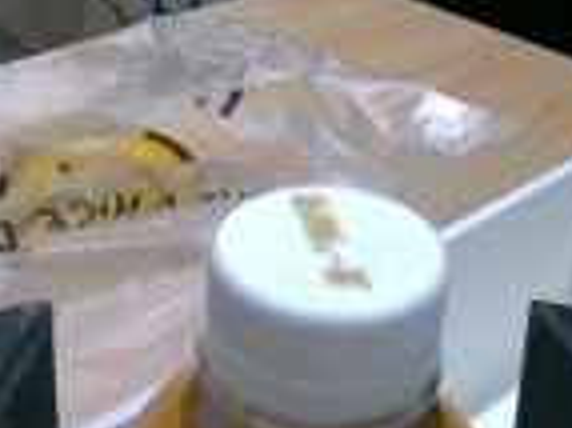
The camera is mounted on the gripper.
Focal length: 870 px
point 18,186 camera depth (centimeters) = 36.0
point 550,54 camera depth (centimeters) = 60.7
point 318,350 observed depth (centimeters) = 9.8
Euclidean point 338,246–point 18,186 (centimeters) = 28.0
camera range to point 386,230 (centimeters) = 11.1
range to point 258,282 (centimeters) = 10.0
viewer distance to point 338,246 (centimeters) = 10.7
